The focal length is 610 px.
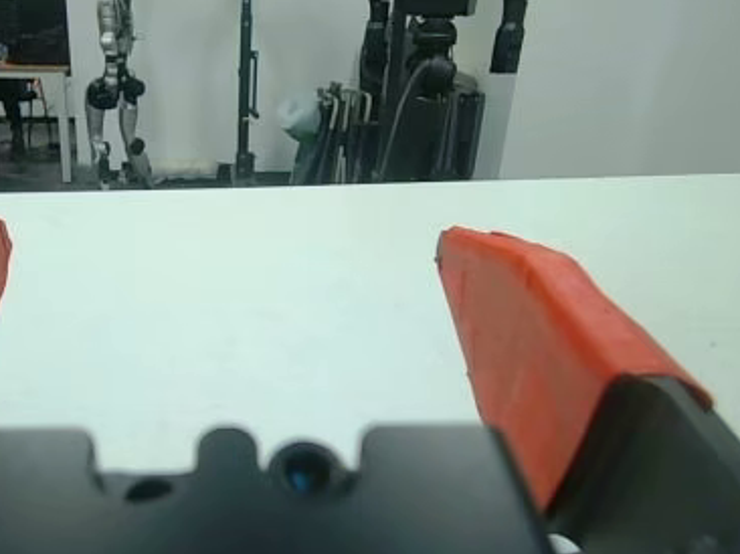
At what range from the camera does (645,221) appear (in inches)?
27.66

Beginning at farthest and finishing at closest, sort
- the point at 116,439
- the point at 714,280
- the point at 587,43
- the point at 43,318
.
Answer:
the point at 587,43 > the point at 714,280 > the point at 43,318 > the point at 116,439

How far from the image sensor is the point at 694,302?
1.570 ft

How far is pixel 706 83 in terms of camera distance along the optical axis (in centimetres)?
300.7

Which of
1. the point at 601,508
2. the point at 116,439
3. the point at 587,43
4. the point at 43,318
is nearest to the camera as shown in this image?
the point at 601,508

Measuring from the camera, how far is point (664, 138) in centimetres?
304.0

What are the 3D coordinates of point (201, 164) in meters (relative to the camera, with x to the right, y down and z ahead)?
(-0.963, -0.656, 3.426)

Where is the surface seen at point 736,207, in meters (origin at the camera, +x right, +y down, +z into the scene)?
(0.408, -0.078, 0.808)

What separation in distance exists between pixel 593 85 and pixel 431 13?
1141mm

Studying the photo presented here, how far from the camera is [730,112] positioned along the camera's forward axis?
3.087m

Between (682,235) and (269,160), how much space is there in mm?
3033

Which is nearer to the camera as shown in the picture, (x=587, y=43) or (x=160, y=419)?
(x=160, y=419)

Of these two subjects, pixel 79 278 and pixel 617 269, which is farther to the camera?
pixel 617 269

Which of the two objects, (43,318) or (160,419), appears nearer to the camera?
(160,419)

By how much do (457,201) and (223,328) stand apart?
0.440 m

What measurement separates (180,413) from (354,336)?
12.8 cm

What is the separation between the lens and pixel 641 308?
45.9 centimetres

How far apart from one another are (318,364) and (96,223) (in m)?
0.324

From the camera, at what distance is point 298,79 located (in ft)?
11.156

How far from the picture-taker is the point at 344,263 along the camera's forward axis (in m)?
0.488

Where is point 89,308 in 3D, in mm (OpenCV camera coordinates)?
(-176, 20, 360)

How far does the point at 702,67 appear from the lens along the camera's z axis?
297.8 centimetres

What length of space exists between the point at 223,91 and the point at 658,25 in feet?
6.604
